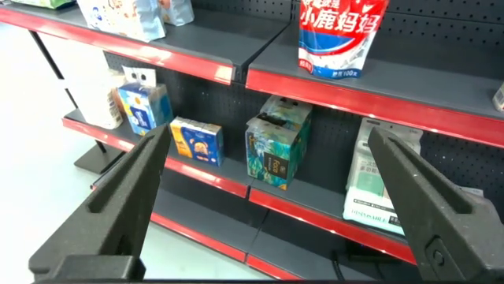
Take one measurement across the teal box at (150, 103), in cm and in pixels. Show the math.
Actual size ≈ 15.1 cm
Opposite edges: (126, 112), (168, 97)
Size in the image = √((168 − 126)² + (112 − 97)²) = 45 px
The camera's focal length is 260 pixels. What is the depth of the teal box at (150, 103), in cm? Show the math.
Distance = focal length × actual size ÷ size in the image = 260 × 15.1 ÷ 45 = 87.2 cm
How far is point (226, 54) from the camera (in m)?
0.54
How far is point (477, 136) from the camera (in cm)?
40.6
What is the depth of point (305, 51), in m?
0.49
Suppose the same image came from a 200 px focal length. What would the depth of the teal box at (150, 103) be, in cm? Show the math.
Distance = focal length × actual size ÷ size in the image = 200 × 15.1 ÷ 45 = 67.1 cm
